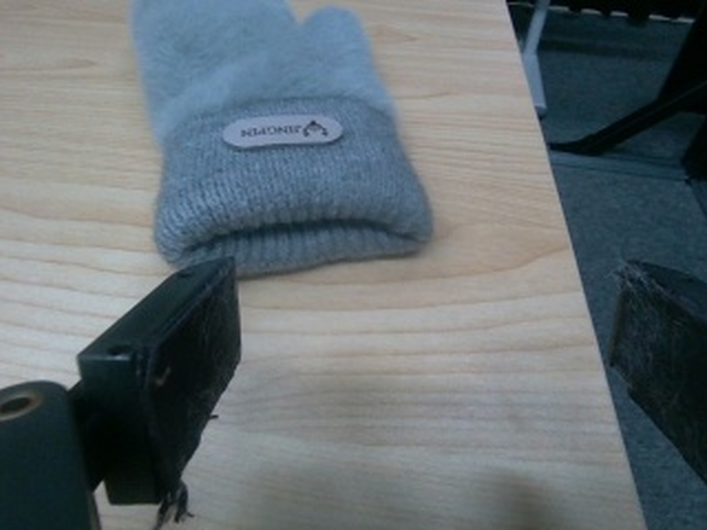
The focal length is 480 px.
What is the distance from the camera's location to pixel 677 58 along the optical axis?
43.41 inches

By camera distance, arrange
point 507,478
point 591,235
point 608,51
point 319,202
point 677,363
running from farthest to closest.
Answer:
1. point 608,51
2. point 591,235
3. point 319,202
4. point 507,478
5. point 677,363

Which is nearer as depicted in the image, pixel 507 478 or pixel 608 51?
pixel 507 478

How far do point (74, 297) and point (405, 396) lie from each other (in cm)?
10.4

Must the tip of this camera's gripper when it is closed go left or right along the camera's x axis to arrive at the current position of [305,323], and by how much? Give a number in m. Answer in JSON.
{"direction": "left", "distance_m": 0.028}

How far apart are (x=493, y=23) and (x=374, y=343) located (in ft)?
0.84

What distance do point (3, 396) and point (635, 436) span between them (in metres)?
0.96

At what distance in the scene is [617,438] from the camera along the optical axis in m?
0.12

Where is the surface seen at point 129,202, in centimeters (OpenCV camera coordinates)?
(-8.2, -2.3, 18.0)

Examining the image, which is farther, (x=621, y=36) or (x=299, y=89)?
(x=621, y=36)

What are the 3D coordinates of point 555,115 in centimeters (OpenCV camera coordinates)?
(59.4, -43.8, 137.9)

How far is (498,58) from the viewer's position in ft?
0.89

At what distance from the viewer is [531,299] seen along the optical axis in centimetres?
15.2

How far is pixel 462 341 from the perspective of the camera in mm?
141

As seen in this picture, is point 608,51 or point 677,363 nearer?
point 677,363

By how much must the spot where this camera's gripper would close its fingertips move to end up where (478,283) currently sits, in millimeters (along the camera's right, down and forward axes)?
(27, 0, 44)

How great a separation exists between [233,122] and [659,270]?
127mm

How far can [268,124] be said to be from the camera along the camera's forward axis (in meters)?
0.15

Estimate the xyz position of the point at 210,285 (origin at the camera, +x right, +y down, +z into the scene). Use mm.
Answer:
(-25, 4, 85)

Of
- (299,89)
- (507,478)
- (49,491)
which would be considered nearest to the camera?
(49,491)

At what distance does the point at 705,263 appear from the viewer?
1.04 m

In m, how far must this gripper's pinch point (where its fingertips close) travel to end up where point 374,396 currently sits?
0.03

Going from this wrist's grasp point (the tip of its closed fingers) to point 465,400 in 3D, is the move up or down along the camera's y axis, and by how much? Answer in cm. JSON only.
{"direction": "down", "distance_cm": 3.0}

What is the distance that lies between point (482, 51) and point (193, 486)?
10.35 inches

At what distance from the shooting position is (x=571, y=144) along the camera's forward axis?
1.27 metres

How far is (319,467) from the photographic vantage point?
11.6cm

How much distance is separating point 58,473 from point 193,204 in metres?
0.09
